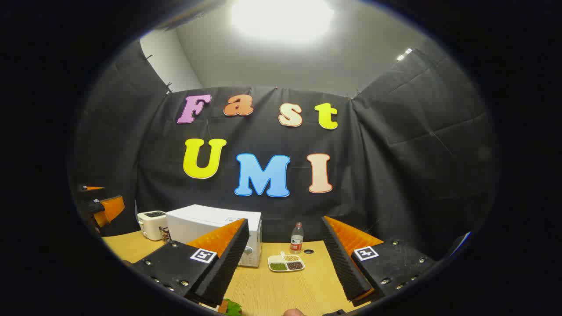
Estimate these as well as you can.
The depth of the white divided dish at (286, 263) is 18.5 inches.
Relative to the camera, point (210, 73) sits at a depth of 72.1 inches.
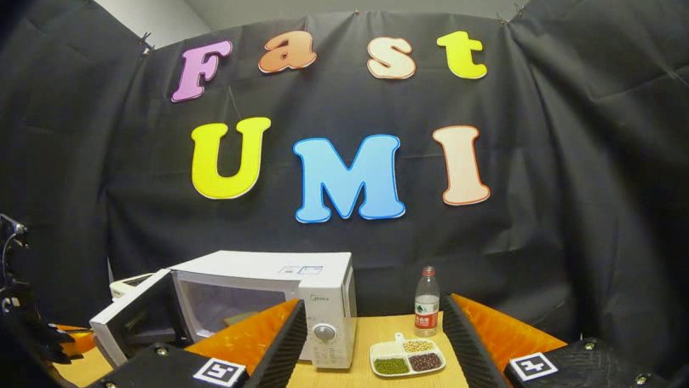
The depth of point (561, 230) is 27.1 inches.
Relative to the camera, point (157, 248) sits at a depth of 34.5 inches.
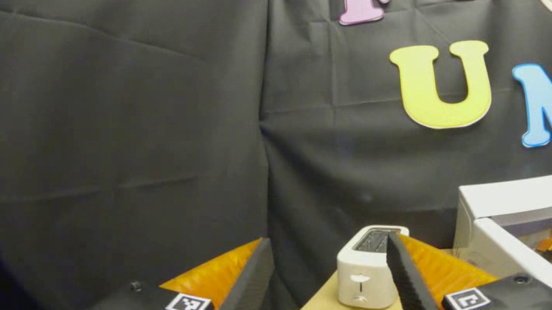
The depth of the white toaster at (367, 265) is 16.4 inches.
Relative to the camera, point (240, 58) sits at a depth of 33.4 inches.
